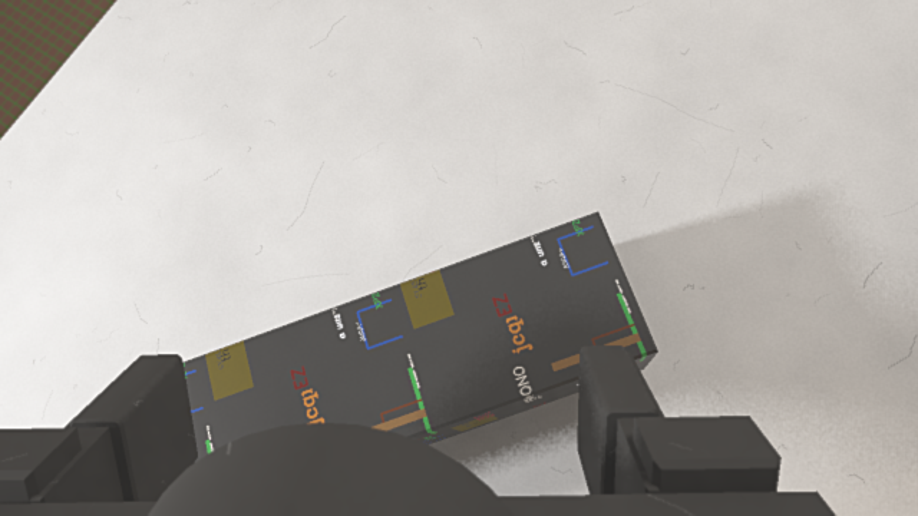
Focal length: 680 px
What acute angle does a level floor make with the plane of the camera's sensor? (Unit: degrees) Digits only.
19
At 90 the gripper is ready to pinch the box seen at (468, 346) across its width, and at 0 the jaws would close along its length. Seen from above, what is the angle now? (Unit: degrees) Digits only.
17
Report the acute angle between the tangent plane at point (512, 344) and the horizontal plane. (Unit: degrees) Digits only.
0
